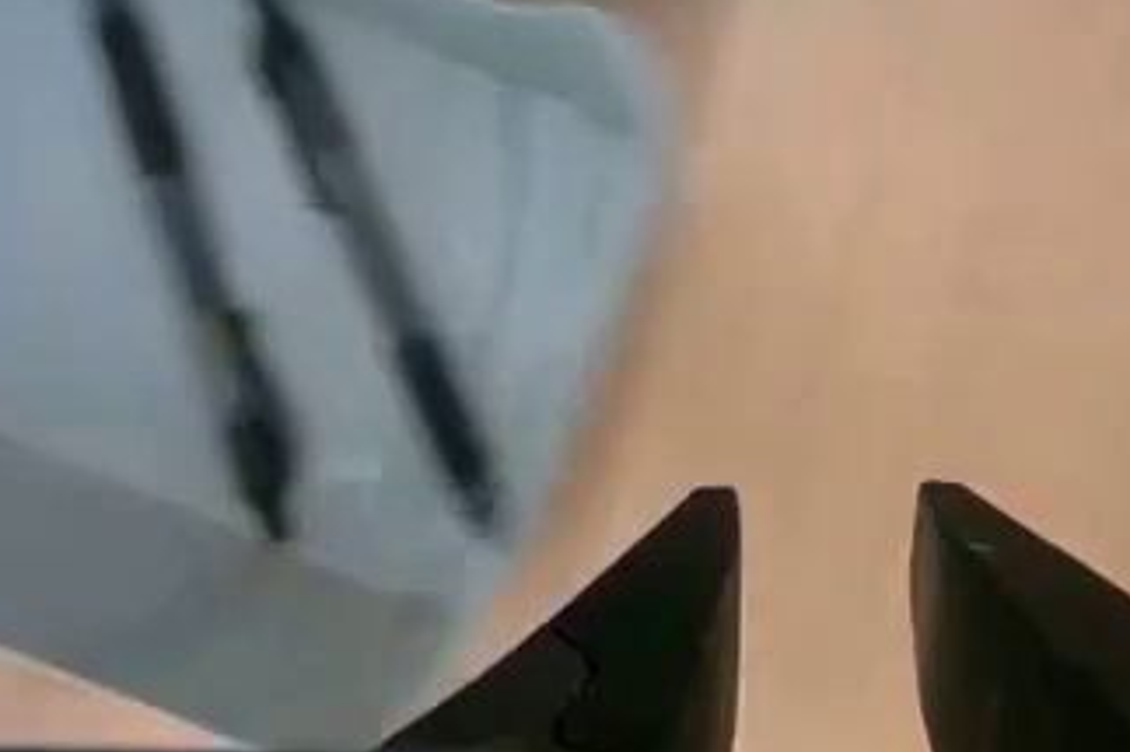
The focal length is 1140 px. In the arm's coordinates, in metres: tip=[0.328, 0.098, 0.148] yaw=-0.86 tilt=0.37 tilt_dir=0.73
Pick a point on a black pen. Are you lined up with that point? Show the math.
Black pen: pixel (239, 382)
Going straight down, the gripper lands at: (780, 434)
Offset right in the picture ≈ -0.126 m
Offset up in the picture ≈ 0.013 m
Picture right, in the arm's axes = (cos(yaw), sin(yaw)) = (cos(-0.86), sin(-0.86)) = (0.652, -0.758)
Picture up, in the arm's axes = (-sin(yaw), cos(yaw)) = (0.758, 0.652)
Move = offset right * picture right + offset up * picture up = -0.126 * (0.652, -0.758) + 0.013 * (0.758, 0.652) = (-0.072, 0.104) m
New position = tip + move = (0.328, 0.098) + (-0.072, 0.104) = (0.256, 0.202) m
Length of the move = sqrt((-0.072)^2 + 0.104^2) = 0.126 m
Lined up (within 0.02 m)? 0.126 >= 0.02, so no
